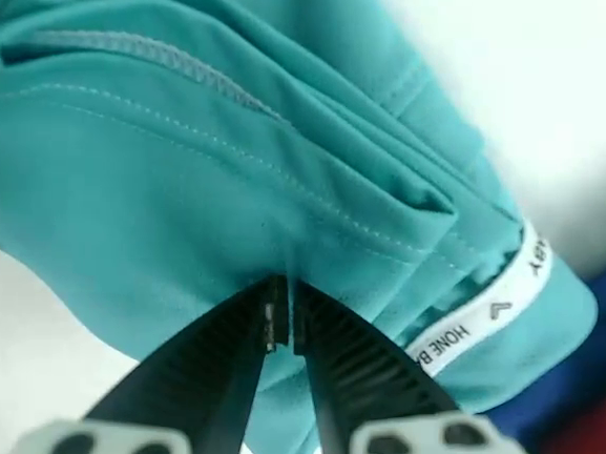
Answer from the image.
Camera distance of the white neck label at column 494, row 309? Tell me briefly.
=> The camera is separated from the white neck label at column 494, row 309 by 12.4 cm.
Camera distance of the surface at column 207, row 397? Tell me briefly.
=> The camera is separated from the surface at column 207, row 397 by 8.8 cm.
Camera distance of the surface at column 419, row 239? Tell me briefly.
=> The camera is separated from the surface at column 419, row 239 by 11.9 cm.
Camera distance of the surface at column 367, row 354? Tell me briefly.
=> The camera is separated from the surface at column 367, row 354 by 10.1 cm.
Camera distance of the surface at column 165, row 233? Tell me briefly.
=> The camera is separated from the surface at column 165, row 233 by 13.1 cm.
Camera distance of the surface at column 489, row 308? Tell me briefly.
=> The camera is separated from the surface at column 489, row 308 by 12.4 cm.
